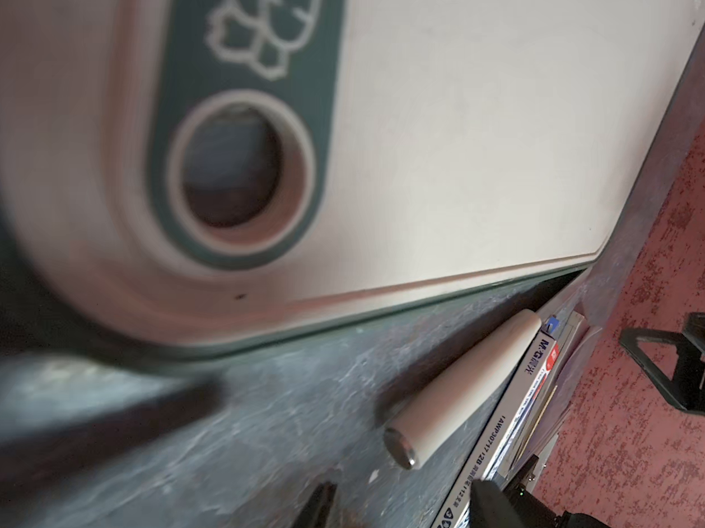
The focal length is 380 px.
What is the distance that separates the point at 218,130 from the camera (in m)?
0.065

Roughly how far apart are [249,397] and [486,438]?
0.795 feet

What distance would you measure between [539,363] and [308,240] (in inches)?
10.36

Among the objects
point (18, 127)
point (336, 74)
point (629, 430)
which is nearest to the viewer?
point (18, 127)

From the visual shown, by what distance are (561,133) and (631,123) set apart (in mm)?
131

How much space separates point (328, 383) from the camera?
4.99 inches

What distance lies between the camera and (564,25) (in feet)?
0.394

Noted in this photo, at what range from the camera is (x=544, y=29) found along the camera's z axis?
0.369ft

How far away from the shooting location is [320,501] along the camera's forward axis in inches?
3.29

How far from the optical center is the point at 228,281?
7.7cm

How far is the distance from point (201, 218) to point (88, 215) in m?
0.015

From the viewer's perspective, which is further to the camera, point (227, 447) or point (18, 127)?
point (227, 447)

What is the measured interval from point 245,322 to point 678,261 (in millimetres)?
791

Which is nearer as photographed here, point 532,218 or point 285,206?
point 285,206

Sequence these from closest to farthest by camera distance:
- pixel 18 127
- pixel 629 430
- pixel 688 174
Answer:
pixel 18 127
pixel 688 174
pixel 629 430

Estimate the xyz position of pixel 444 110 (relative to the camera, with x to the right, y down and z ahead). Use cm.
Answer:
(2.4, -3.7, 9.6)

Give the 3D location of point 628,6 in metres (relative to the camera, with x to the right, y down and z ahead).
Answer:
(0.120, -0.104, 0.153)

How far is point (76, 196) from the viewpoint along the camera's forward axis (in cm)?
5.7

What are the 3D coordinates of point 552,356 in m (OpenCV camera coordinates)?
(0.171, 0.074, 0.297)

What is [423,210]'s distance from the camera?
107 mm

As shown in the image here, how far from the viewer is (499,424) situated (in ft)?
0.914

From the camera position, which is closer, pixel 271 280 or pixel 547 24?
pixel 271 280

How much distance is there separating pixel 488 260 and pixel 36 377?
0.140m
